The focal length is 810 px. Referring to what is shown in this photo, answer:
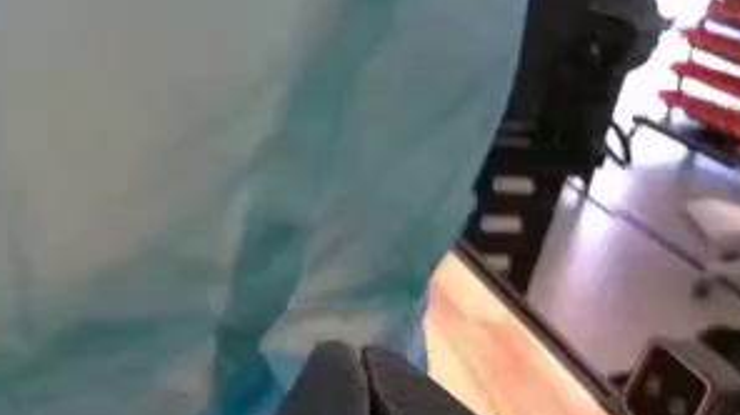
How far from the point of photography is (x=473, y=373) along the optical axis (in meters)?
0.44

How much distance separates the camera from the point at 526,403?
0.42 meters

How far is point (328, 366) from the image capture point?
0.314ft

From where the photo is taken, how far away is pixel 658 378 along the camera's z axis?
0.42 meters

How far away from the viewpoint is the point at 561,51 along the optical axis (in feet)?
2.77

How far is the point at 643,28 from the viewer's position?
80.9 centimetres

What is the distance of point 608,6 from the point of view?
810mm

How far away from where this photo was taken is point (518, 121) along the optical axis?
872 millimetres

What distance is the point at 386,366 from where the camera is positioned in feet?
0.32
